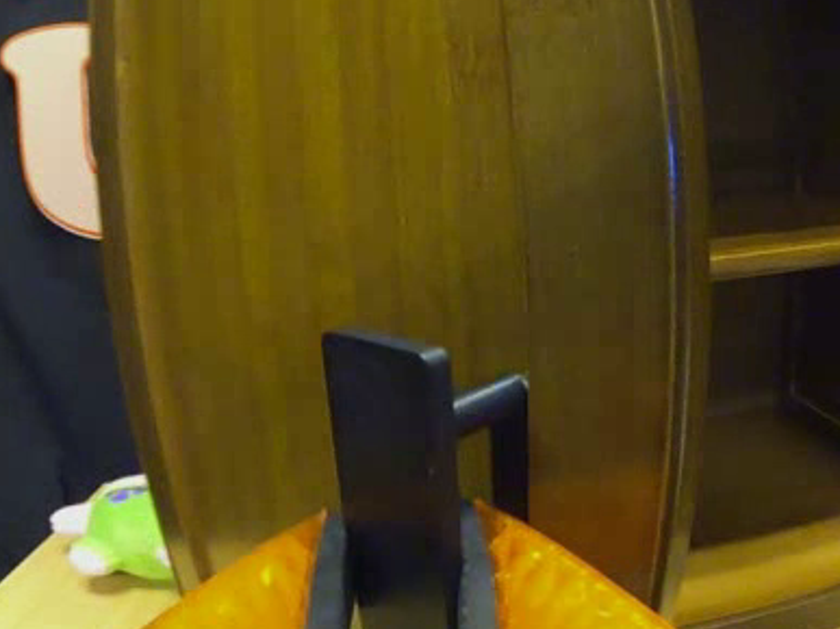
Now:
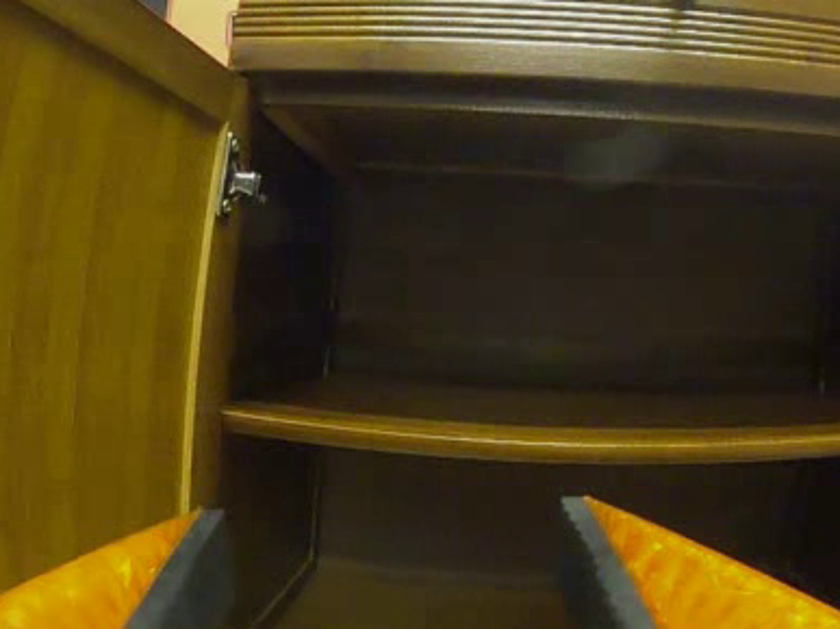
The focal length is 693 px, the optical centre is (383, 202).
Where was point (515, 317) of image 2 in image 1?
hidden
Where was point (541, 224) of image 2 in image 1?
hidden
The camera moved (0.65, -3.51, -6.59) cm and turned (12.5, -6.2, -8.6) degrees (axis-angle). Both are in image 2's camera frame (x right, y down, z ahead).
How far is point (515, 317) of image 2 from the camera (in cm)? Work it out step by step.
Same point in image 1: hidden, so can't triangulate
Estimated depth ≈ 72.0 cm
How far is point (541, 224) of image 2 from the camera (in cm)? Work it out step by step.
Same point in image 1: hidden, so can't triangulate
Estimated depth ≈ 72.6 cm
